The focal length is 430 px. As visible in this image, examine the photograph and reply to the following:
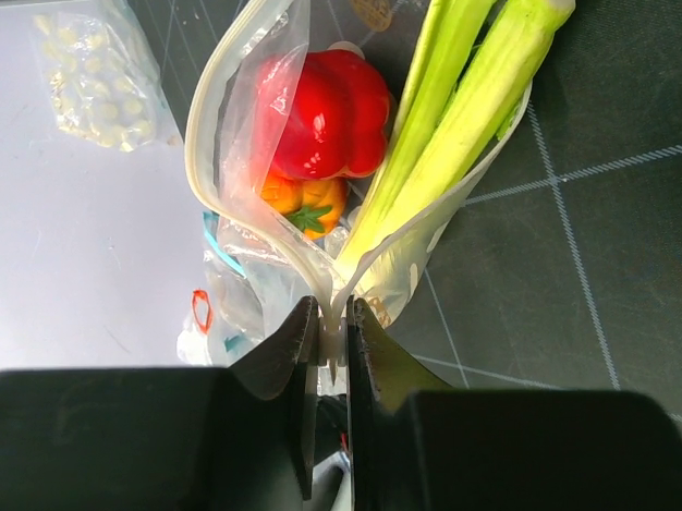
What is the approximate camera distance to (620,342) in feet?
0.59

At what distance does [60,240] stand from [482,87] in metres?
0.73

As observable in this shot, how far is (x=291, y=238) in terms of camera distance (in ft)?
0.52

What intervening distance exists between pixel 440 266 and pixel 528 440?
0.24 meters

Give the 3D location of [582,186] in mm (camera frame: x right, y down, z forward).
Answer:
(97, -28, 170)

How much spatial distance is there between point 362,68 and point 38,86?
714mm

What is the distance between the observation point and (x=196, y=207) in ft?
2.57

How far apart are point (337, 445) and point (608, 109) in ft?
1.60

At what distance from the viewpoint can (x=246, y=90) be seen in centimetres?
17.7

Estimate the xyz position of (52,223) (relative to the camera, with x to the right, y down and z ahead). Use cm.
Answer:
(-46.6, -5.1, 68.3)

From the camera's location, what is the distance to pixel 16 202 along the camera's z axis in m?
0.66

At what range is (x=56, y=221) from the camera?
0.69 meters

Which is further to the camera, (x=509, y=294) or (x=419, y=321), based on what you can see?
(x=419, y=321)

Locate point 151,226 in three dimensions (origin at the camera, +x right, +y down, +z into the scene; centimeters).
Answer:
(-33.3, -5.2, 74.8)

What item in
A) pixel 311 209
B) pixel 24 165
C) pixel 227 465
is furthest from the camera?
pixel 24 165

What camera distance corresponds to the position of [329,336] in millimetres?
131

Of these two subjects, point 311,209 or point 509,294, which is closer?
point 509,294

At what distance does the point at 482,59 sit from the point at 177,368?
0.570 feet

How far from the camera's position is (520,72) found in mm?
161

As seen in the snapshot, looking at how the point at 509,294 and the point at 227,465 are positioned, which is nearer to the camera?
the point at 227,465

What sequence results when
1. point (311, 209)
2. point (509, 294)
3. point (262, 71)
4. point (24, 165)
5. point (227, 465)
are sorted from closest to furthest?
point (227, 465) → point (262, 71) → point (509, 294) → point (311, 209) → point (24, 165)

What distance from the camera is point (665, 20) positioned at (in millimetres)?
129

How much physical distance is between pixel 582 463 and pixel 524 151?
0.590 ft
